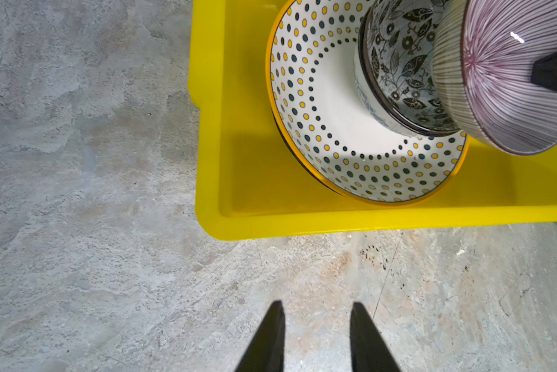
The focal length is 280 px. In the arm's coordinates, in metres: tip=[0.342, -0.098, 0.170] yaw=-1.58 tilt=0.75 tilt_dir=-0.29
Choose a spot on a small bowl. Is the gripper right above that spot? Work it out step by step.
Small bowl: at (405, 47)
Where the gripper would land: (268, 263)
Gap right in the image ≈ 0.113 m
Gap up in the image ≈ 0.180 m
Image right, in the arm's axes = (cos(yaw), sin(yaw)) = (cos(-1.58), sin(-1.58)) = (-0.009, -1.000)
Image up, in the arm's axes = (-sin(yaw), cos(yaw)) = (1.000, -0.009)
Move = gap right × image right + gap up × image up = 0.113 × (-0.009, -1.000) + 0.180 × (1.000, -0.009) = (0.179, -0.115) m
New position = tip + move = (0.342, -0.098) + (0.179, -0.115) = (0.521, -0.213) m
Length of the move = √(0.179² + (-0.115)²) = 0.213 m
Lined up (within 0.02 m)? 0.213 ≥ 0.02, so no
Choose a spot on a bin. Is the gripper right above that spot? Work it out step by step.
Bin: at (418, 220)
Where the gripper would land: (268, 263)
Gap right in the image ≈ 0.091 m
Gap up in the image ≈ 0.032 m
Image right, in the arm's axes = (cos(yaw), sin(yaw)) = (cos(-1.58), sin(-1.58)) = (-0.009, -1.000)
Image up, in the arm's axes = (-sin(yaw), cos(yaw)) = (1.000, -0.009)
Move = gap right × image right + gap up × image up = 0.091 × (-0.009, -1.000) + 0.032 × (1.000, -0.009) = (0.031, -0.091) m
New position = tip + move = (0.342, -0.098) + (0.031, -0.091) = (0.373, -0.189) m
Length of the move = √(0.031² + (-0.091)²) = 0.096 m
Lined up (within 0.02 m)? 0.096 ≥ 0.02, so no
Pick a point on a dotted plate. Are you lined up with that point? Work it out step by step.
Dotted plate: at (311, 108)
Where the gripper would land: (268, 263)
Gap right in the image ≈ 0.030 m
Gap up in the image ≈ 0.125 m
Image right, in the arm's axes = (cos(yaw), sin(yaw)) = (cos(-1.58), sin(-1.58)) = (-0.009, -1.000)
Image up, in the arm's axes = (-sin(yaw), cos(yaw)) = (1.000, -0.009)
Move = gap right × image right + gap up × image up = 0.030 × (-0.009, -1.000) + 0.125 × (1.000, -0.009) = (0.125, -0.031) m
New position = tip + move = (0.342, -0.098) + (0.125, -0.031) = (0.467, -0.129) m
Length of the move = √(0.125² + (-0.031)²) = 0.129 m
Lined up (within 0.02 m)? 0.129 ≥ 0.02, so no
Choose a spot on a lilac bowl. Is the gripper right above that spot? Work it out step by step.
Lilac bowl: at (523, 31)
Where the gripper would land: (268, 263)
Gap right in the image ≈ 0.157 m
Gap up in the image ≈ 0.150 m
Image right, in the arm's axes = (cos(yaw), sin(yaw)) = (cos(-1.58), sin(-1.58)) = (-0.009, -1.000)
Image up, in the arm's axes = (-sin(yaw), cos(yaw)) = (1.000, -0.009)
Move = gap right × image right + gap up × image up = 0.157 × (-0.009, -1.000) + 0.150 × (1.000, -0.009) = (0.149, -0.158) m
New position = tip + move = (0.342, -0.098) + (0.149, -0.158) = (0.491, -0.256) m
Length of the move = √(0.149² + (-0.158)²) = 0.217 m
Lined up (within 0.02 m)? 0.217 ≥ 0.02, so no
